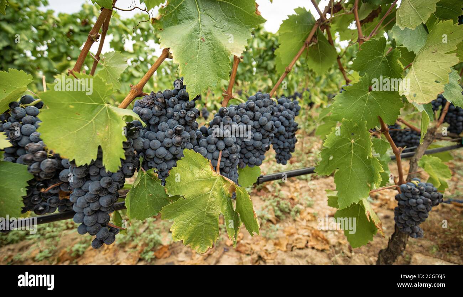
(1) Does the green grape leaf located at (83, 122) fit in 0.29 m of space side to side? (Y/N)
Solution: Y
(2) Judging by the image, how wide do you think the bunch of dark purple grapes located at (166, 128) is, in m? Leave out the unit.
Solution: 0.082
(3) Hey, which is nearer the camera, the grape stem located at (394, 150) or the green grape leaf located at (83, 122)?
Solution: green grape leaf
